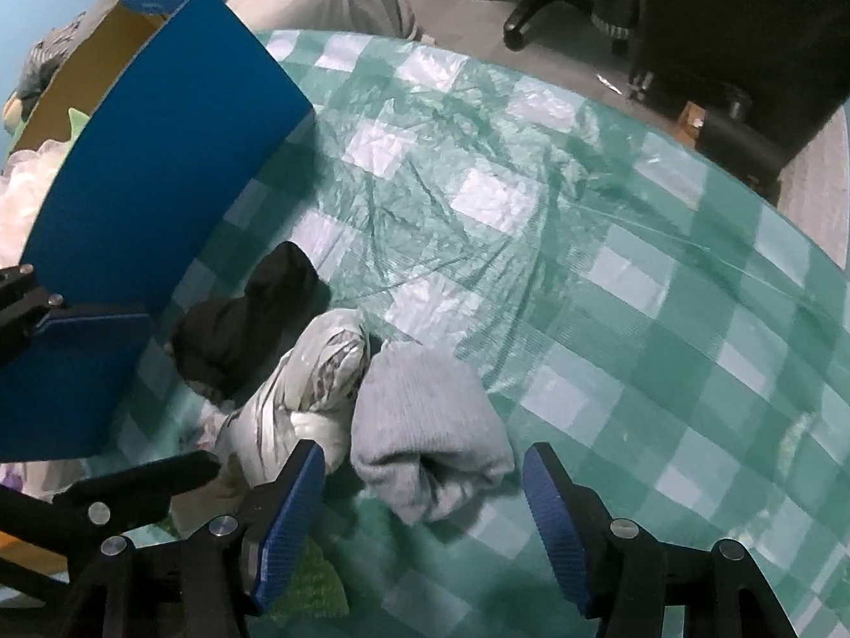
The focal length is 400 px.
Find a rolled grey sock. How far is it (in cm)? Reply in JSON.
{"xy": [426, 441], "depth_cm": 11.0}
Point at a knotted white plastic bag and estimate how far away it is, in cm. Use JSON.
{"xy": [304, 398], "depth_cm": 13.8}
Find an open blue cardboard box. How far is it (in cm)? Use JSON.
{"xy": [150, 191], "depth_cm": 14.9}
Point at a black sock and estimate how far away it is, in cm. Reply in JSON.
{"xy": [245, 334], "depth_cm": 15.4}
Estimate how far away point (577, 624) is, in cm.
13.2
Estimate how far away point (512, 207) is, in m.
0.159
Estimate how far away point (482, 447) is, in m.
0.120
